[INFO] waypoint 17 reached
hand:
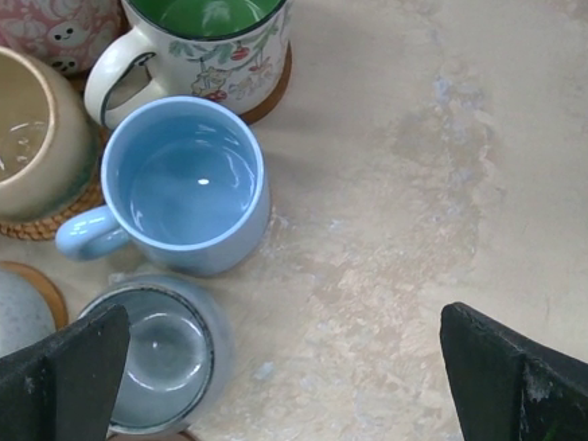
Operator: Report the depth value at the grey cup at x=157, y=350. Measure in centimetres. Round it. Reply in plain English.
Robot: Maybe 35 centimetres.
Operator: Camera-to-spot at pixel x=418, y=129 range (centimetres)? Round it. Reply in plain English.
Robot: I'd say 42 centimetres.
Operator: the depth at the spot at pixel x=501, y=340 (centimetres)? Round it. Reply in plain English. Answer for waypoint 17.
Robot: Close to 11 centimetres.
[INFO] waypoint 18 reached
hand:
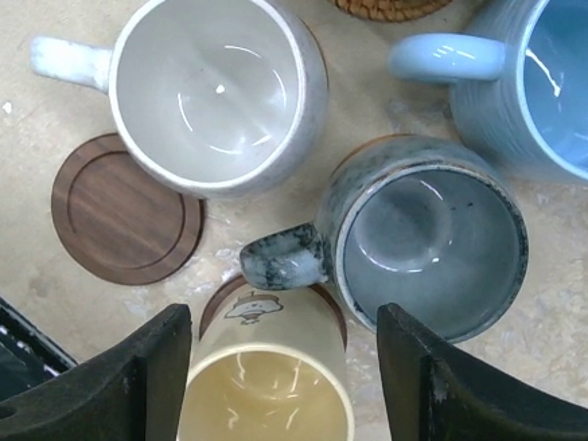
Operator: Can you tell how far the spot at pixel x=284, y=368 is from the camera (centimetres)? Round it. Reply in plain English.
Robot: About 31 centimetres.
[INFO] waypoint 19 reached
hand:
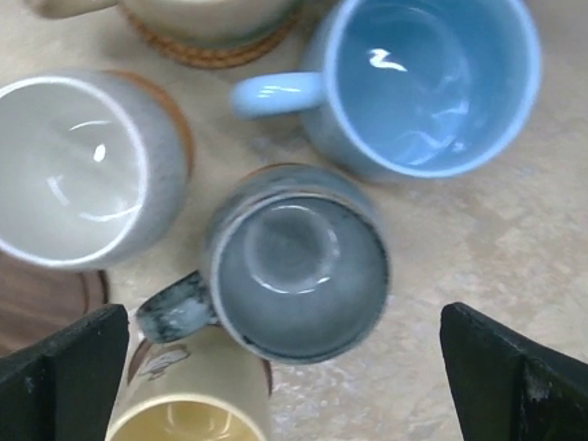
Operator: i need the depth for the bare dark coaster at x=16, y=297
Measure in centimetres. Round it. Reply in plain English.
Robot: Estimated at 31 centimetres.
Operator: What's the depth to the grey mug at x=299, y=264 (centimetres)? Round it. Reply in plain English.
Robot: The camera is 31 centimetres from the grey mug at x=299, y=264.
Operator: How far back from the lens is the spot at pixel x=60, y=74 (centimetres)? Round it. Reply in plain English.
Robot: It's 22 centimetres away.
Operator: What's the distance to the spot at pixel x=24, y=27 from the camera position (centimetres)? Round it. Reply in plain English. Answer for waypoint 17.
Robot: Depth: 32 centimetres.
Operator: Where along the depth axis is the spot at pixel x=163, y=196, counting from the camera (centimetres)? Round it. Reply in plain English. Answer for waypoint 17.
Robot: 38 centimetres from the camera.
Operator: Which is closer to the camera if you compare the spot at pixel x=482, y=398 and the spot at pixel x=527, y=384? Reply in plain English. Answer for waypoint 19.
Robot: That's the spot at pixel x=527, y=384.
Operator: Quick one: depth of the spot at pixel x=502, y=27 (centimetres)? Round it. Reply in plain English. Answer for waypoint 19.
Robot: Estimated at 24 centimetres.
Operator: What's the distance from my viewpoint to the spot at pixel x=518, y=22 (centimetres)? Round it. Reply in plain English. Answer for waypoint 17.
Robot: Its depth is about 44 centimetres.
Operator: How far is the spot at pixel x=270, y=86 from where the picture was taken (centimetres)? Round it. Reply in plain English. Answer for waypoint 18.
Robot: 28 centimetres or so.
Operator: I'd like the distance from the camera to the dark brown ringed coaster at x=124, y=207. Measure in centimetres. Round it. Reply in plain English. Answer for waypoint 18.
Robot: Roughly 31 centimetres from the viewpoint.
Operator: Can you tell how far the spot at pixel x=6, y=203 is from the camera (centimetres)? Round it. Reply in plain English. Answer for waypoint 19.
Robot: That's 24 centimetres.
